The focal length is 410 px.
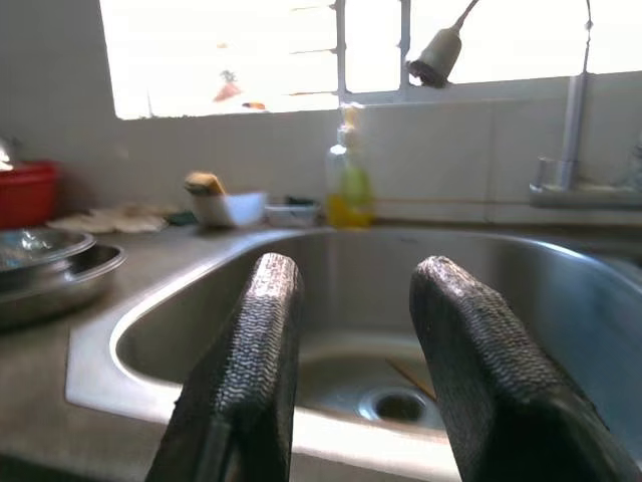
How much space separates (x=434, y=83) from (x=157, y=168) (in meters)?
0.584

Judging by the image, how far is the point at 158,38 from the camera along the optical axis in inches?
34.09

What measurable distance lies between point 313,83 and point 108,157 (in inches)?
17.28

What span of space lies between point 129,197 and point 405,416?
66.3 cm

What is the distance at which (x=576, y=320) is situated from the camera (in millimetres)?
459

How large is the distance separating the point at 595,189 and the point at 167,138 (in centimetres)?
70.1

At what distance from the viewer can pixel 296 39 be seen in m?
0.789

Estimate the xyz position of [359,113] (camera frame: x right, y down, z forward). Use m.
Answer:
(0.057, -0.179, 0.607)

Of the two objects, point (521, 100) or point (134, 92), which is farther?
point (134, 92)

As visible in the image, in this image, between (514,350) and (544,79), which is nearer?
(514,350)

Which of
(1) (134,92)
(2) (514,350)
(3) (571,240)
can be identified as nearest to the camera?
(2) (514,350)

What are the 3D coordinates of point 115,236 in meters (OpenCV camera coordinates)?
(-0.321, 0.004, 0.634)

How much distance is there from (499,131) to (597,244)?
8.00 inches

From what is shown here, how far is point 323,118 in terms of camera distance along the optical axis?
2.178 feet

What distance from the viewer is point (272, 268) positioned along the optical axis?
0.293 ft

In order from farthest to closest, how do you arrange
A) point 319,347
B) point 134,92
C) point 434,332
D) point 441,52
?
point 134,92
point 319,347
point 441,52
point 434,332

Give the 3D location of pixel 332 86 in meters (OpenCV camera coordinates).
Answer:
(0.020, -0.266, 0.738)

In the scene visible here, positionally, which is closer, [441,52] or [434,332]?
[434,332]

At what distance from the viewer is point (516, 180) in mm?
601

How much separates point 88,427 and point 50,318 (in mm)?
165

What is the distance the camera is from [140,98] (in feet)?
2.765

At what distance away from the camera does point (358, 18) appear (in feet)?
2.320

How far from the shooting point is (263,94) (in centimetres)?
85.0
